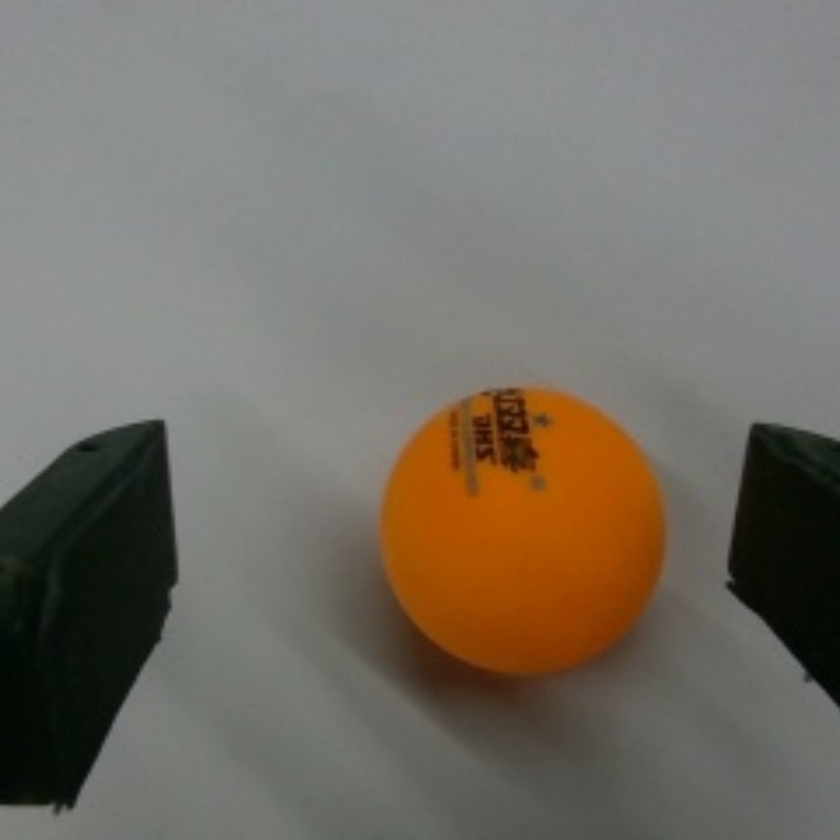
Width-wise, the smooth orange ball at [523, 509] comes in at 3.6 cm.
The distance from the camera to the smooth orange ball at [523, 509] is 9.1 cm.
